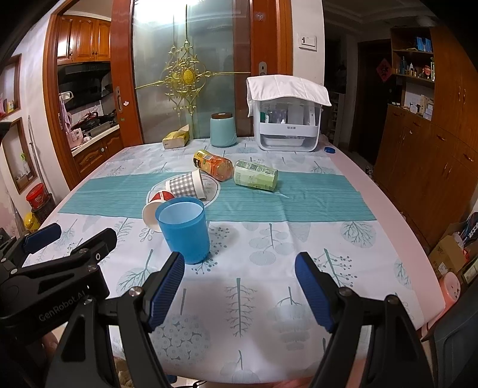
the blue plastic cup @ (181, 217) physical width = 7 cm.
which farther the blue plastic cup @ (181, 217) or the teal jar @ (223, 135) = The teal jar.
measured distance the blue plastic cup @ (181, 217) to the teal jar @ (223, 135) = 54 cm.
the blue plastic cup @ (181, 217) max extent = 11 cm.
